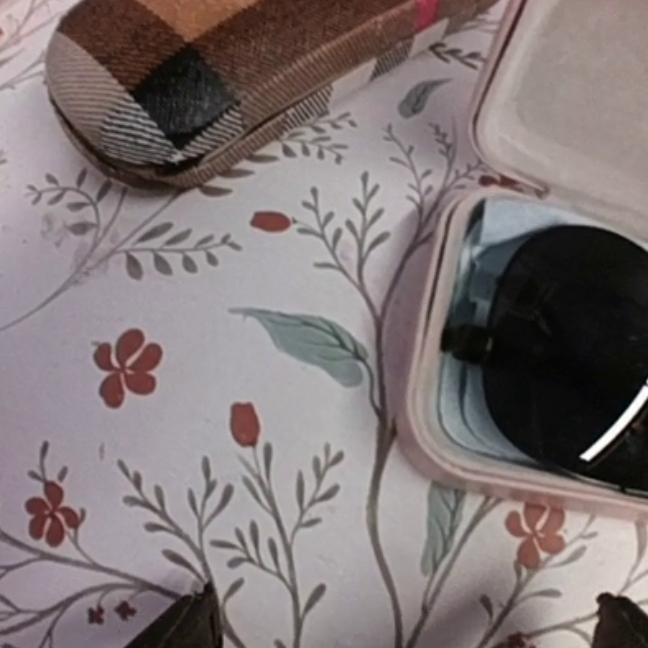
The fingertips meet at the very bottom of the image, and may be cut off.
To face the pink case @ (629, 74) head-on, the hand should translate 0.05 m to the right and 0.09 m up.
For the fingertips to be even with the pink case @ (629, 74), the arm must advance 0.06 m.
